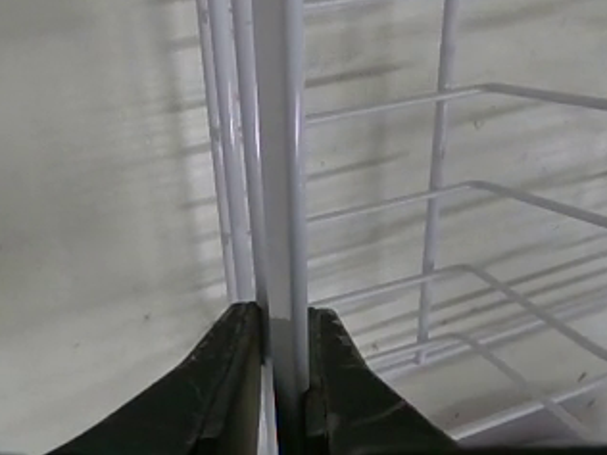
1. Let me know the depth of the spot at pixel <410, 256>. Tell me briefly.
10 inches from the camera.
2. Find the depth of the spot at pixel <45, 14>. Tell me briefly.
Roughly 7 inches.
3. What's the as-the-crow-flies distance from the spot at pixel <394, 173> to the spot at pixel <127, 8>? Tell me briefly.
roughly 4 inches
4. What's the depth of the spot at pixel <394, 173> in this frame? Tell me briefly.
Around 9 inches.
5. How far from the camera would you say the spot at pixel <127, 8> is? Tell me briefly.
Estimated at 7 inches.
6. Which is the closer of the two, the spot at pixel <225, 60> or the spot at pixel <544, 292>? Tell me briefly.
It looks like the spot at pixel <225, 60> is nearer.
